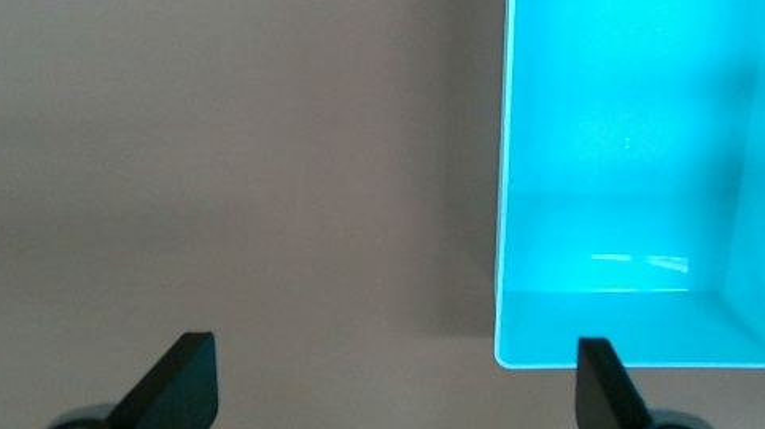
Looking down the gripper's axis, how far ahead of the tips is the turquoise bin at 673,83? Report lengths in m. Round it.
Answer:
The turquoise bin at 673,83 lies ahead of the gripper tips, along the gripper axis, by 0.37 m.
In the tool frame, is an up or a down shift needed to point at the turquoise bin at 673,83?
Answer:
In the gripper's frame, the vertical direction toward the turquoise bin at 673,83 is up.
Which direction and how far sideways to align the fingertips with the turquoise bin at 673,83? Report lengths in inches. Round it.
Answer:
Relative to the jaws, the side-to-side position of the turquoise bin at 673,83 is 8 in right.
